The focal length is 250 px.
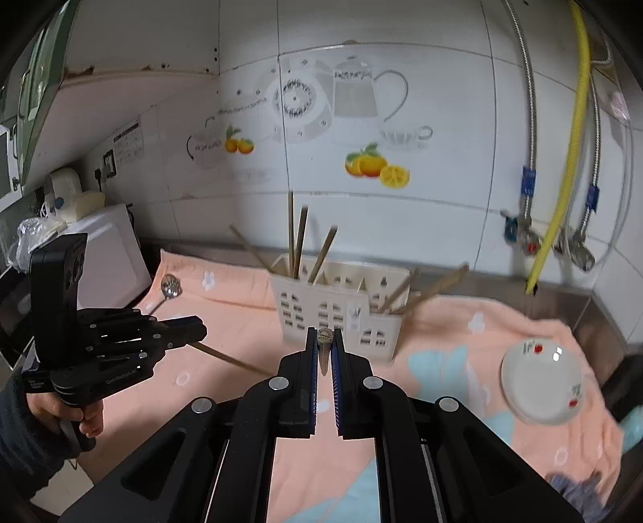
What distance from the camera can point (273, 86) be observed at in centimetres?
31.2

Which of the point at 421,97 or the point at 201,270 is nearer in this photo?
the point at 421,97

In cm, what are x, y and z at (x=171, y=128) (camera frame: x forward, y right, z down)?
(39.8, -32.6, -31.6)

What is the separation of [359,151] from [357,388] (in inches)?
13.56

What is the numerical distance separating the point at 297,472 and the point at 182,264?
51.2cm

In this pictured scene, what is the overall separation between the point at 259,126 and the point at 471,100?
338 mm

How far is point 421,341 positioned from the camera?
0.397 meters

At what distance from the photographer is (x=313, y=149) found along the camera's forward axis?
357mm

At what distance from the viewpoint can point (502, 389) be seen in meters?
0.282

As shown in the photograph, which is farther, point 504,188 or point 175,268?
point 175,268

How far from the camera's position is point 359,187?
0.368 m

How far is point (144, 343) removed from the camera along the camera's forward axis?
0.508 feet

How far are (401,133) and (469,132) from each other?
4.05 inches

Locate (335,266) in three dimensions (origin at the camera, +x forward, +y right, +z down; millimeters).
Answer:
(368, 21, -11)

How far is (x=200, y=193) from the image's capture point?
0.468 meters

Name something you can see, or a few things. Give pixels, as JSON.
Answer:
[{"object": "chopstick", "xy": [324, 342]}]

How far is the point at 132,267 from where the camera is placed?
0.509 m

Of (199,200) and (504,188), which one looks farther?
(199,200)
